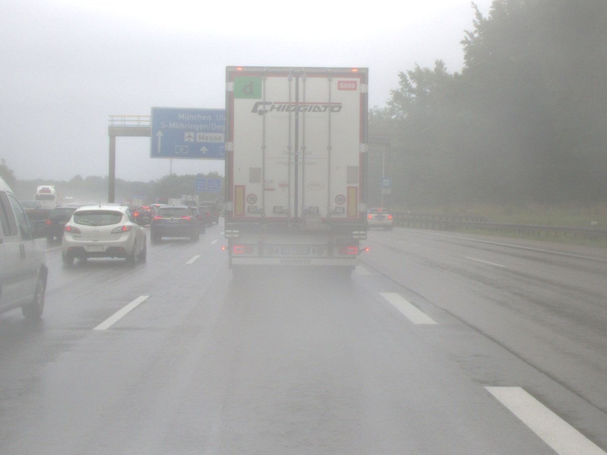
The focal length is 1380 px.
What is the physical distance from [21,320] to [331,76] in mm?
12161

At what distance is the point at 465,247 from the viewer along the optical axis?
24.8 metres

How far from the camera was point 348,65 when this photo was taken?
2493 cm

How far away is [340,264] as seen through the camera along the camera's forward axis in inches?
986

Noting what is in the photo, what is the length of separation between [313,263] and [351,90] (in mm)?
3190

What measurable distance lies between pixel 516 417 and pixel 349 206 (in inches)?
601

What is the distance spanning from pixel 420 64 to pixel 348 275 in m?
3.98

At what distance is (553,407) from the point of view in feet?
33.7

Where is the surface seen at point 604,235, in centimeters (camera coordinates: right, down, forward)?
(1349, 38, 6210)

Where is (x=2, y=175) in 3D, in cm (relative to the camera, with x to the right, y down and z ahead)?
(-342, -59, 1570)

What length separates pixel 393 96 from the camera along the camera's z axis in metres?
24.9

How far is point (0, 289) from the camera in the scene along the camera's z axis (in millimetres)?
14109

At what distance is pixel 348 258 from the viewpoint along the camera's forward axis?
25.1 metres

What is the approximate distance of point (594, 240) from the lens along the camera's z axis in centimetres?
6071

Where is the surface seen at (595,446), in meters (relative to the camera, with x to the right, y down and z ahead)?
(1.84, 1.37, 8.72)

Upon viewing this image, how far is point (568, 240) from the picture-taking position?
64733mm
